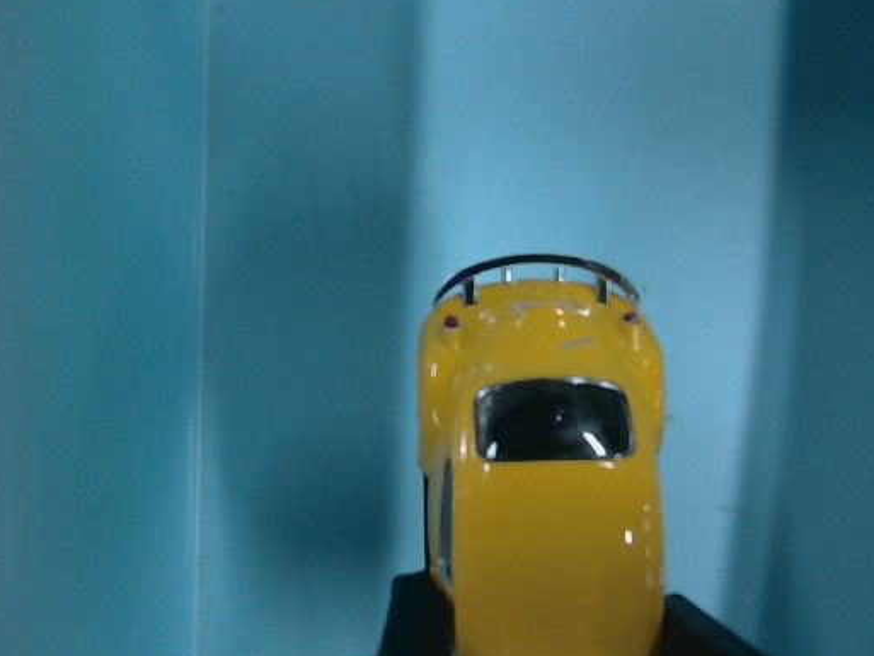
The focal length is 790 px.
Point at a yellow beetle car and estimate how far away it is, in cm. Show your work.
Pixel: (540, 362)
Edges: (426, 499), (660, 499)
Size in pixels = 660 - 426 = 234 px
Actual size ~ 4.3 cm
Depth = focal length * actual size / size in pixels = 790 * 4.3 / 234 = 14.5 cm
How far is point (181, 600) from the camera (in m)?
0.22
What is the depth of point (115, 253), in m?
0.17
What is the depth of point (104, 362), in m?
0.17
